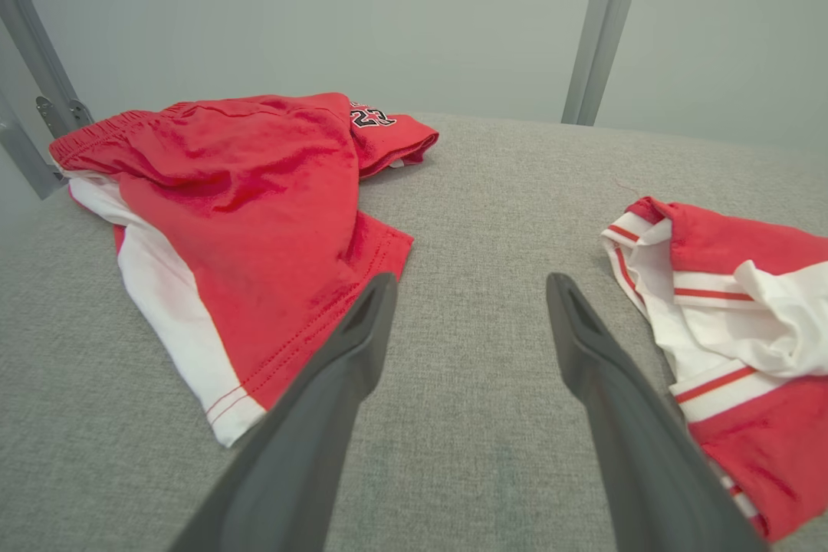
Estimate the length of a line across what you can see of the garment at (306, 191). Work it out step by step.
Physical size ≈ 21.9 cm
Endpoints: (132, 298), (420, 123)
Apparent size = sqrt((420 - 132)^2 + (298 - 123)^2) = 337 px
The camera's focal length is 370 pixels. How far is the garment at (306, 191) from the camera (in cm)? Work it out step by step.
Depth = focal length * physical size / apparent size = 370 * 21.9 / 337 = 24.0 cm
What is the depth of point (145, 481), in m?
0.14
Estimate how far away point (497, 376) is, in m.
0.17
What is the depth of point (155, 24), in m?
0.64
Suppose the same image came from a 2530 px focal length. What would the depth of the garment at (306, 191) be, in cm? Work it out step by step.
Depth = focal length * physical size / apparent size = 2530 * 21.9 / 337 = 164.4 cm
